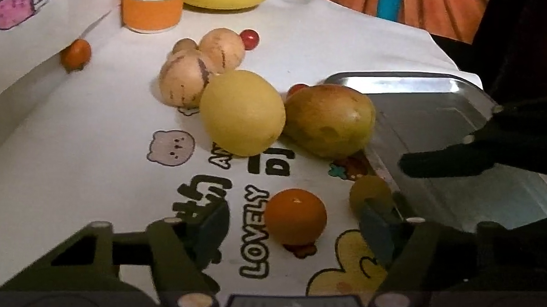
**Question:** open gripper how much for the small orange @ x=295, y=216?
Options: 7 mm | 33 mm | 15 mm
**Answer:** 33 mm

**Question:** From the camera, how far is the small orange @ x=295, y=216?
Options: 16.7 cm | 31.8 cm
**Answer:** 16.7 cm

